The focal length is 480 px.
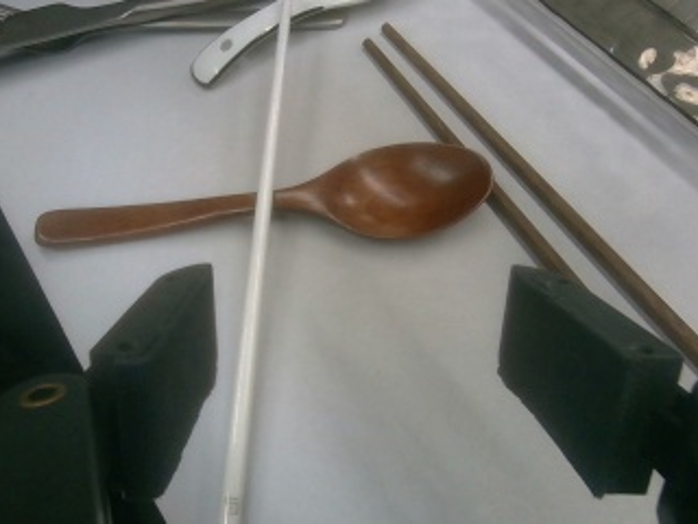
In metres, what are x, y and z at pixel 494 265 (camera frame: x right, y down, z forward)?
(0.057, 0.001, 0.193)

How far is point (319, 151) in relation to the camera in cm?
20.8

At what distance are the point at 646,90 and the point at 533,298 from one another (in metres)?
0.185

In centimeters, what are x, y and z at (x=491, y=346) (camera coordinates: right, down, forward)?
(5.3, 3.1, 18.2)

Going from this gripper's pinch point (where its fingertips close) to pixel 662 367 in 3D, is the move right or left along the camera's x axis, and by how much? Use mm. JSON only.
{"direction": "right", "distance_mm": 43}

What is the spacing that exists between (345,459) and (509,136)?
15.1 cm

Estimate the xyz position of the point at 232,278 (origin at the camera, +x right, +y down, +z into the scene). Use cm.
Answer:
(-4.7, 0.7, 18.6)

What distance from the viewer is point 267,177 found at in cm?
19.1

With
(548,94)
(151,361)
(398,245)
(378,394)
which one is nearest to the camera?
(151,361)

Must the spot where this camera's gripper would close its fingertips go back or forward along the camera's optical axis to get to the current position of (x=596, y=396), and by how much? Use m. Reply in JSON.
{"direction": "back", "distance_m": 0.036}

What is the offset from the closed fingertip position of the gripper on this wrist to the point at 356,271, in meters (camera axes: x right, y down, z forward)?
(0.002, -0.003, 0.077)

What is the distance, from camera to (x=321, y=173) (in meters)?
0.205

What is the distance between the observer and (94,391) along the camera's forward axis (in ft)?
0.211

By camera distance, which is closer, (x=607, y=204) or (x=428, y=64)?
(x=607, y=204)

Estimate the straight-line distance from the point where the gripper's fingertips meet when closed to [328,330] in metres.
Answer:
0.071

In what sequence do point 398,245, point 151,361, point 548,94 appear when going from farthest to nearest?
point 548,94 > point 398,245 > point 151,361

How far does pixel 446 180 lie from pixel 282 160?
0.234 feet

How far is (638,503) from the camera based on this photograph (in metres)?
0.164

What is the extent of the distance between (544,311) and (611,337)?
1.5 cm

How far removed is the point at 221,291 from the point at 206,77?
0.336ft

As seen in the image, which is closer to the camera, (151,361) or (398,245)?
(151,361)

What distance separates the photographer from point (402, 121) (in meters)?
0.215

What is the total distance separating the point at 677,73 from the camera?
208 mm

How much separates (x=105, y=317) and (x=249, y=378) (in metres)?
0.062

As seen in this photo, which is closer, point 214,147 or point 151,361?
point 151,361

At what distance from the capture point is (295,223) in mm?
196

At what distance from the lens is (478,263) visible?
0.193m
